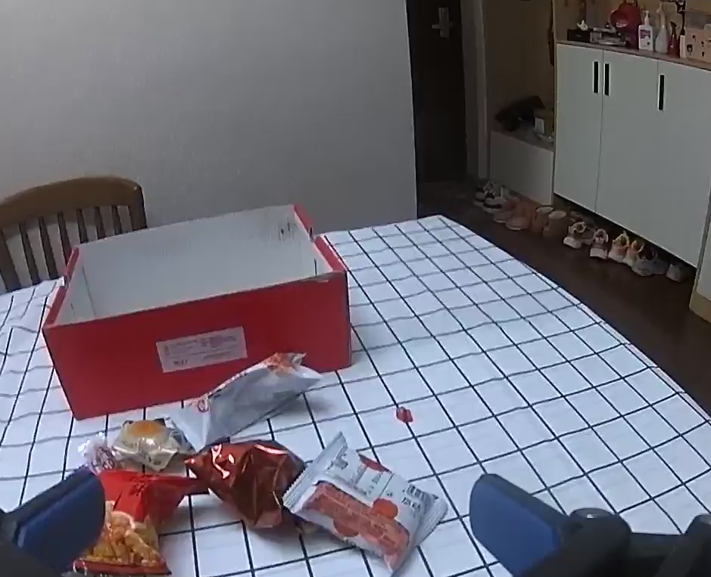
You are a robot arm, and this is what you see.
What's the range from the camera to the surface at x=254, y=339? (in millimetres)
499 millimetres or so.
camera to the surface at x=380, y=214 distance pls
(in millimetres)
Its depth is about 1631 millimetres.
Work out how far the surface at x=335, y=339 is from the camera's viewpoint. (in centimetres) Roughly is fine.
It's about 53 centimetres away.
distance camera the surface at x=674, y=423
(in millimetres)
Estimated at 445 millimetres.
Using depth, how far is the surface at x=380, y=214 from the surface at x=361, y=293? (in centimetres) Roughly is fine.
Straight line: 97 centimetres.
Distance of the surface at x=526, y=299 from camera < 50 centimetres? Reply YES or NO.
NO.
